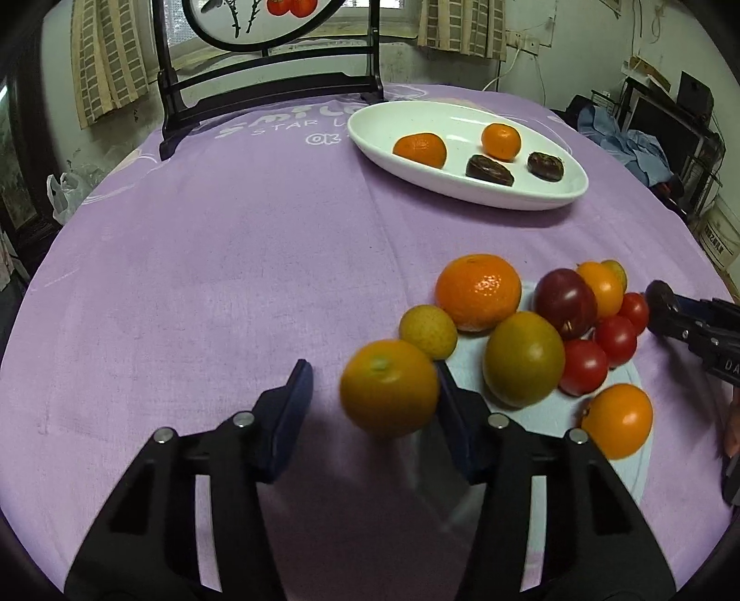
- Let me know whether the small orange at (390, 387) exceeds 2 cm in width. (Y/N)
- Y
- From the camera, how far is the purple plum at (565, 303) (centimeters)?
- About 11.5 cm
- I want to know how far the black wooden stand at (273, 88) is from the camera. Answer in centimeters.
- About 34.7 cm
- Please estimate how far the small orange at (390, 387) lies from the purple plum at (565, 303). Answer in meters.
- About 0.096 m
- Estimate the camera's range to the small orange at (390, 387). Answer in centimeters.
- About 8.8 cm
